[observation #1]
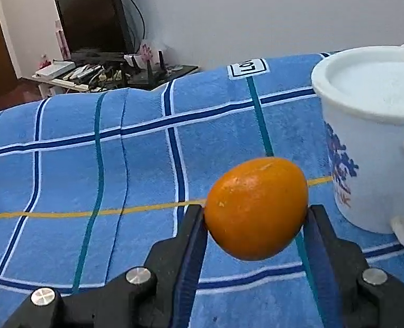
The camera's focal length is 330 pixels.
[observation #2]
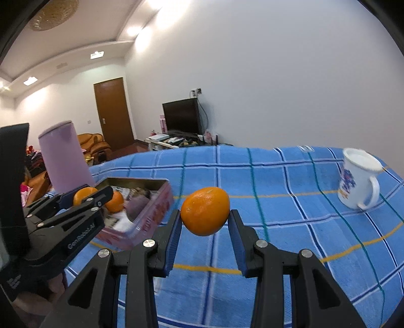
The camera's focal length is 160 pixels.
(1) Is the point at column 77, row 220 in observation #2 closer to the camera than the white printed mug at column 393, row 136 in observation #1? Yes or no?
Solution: yes
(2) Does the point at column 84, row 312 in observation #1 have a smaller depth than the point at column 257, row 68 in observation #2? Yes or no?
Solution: yes
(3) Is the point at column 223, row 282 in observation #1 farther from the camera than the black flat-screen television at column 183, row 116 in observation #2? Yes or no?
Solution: no
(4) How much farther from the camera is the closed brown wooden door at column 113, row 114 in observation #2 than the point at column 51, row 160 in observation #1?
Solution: 3.287 m
